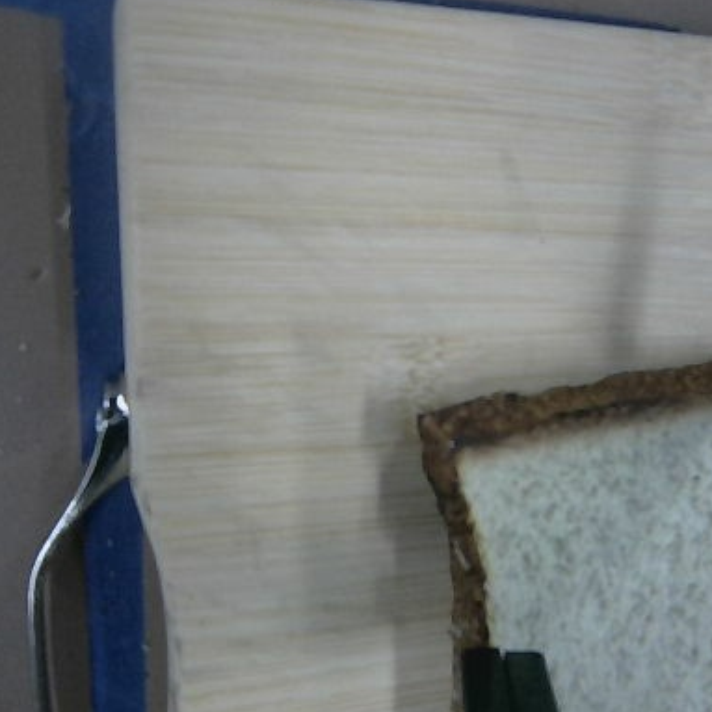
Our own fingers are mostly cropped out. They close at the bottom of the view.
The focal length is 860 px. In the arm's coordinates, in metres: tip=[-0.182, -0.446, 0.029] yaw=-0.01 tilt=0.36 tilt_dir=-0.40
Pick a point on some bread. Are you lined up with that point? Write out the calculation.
Bread: pixel (688, 532)
Going straight down, the gripper lands at: (470, 658)
Gap right in the picture ≈ 0.040 m
Gap up in the picture ≈ 0.026 m
Picture right, in the arm's axes = (cos(yaw), sin(yaw)) = (cos(-0.01), sin(-0.01)) = (1.000, -0.010)
Picture up, in the arm's axes = (-sin(yaw), cos(yaw)) = (0.010, 1.000)
Move = gap right × picture right + gap up × picture up = 0.040 × (1.000, -0.010) + 0.026 × (0.010, 1.000) = (0.040, 0.026) m
Goal = tip + move = (-0.182, -0.446) + (0.040, 0.026) = (-0.142, -0.420) m
Length of the move = √(0.040² + 0.026²) = 0.048 m
Lined up (within 0.02 m)? 0.048 ≥ 0.02, so no
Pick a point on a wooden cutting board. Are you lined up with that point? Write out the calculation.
Wooden cutting board: pixel (395, 210)
Going straight down, the gripper lands at: (470, 658)
Gap right in the picture ≈ -0.014 m
Gap up in the picture ≈ 0.089 m
Picture right, in the arm's axes = (cos(yaw), sin(yaw)) = (cos(-0.01), sin(-0.01)) = (1.000, -0.010)
Picture up, in the arm's axes = (-sin(yaw), cos(yaw)) = (0.010, 1.000)
Move = gap right × picture right + gap up × picture up = -0.014 × (1.000, -0.010) + 0.089 × (0.010, 1.000) = (-0.013, 0.089) m
Goal = tip + move = (-0.182, -0.446) + (-0.013, 0.089) = (-0.195, -0.357) m
Length of the move = √((-0.013)² + 0.089²) = 0.090 m
Lined up (within 0.02 m)? 0.090 ≥ 0.02, so no
